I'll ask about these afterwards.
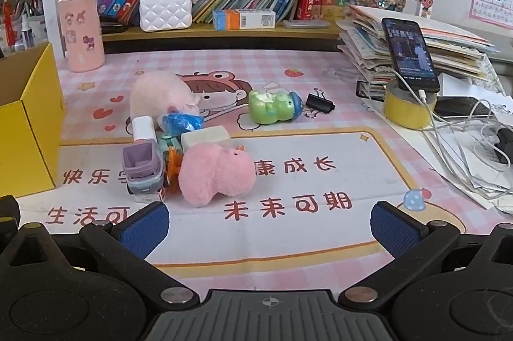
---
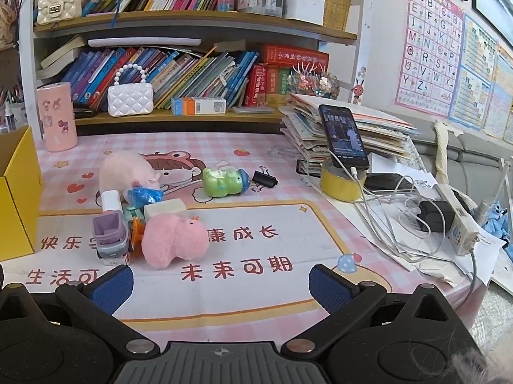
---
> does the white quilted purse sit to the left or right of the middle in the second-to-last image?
left
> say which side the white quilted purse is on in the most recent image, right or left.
left
